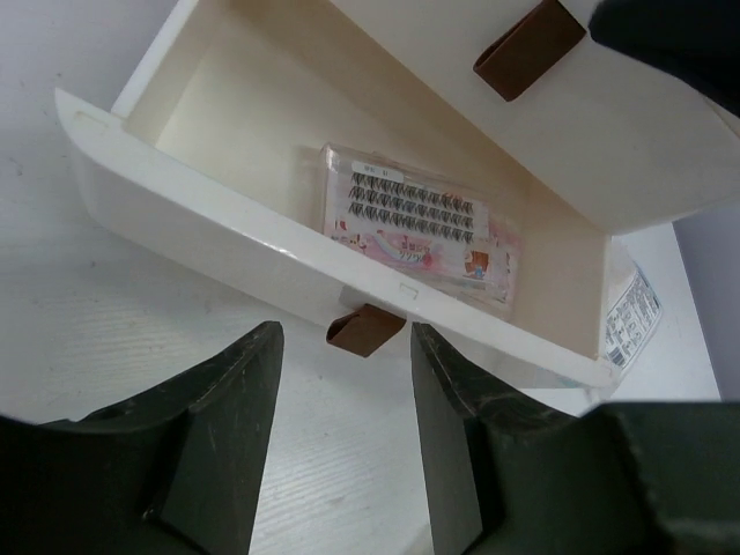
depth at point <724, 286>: 60.8 cm
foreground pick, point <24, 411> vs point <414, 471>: point <24, 411>
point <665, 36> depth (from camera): 12.8 cm
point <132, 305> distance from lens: 26.8 cm
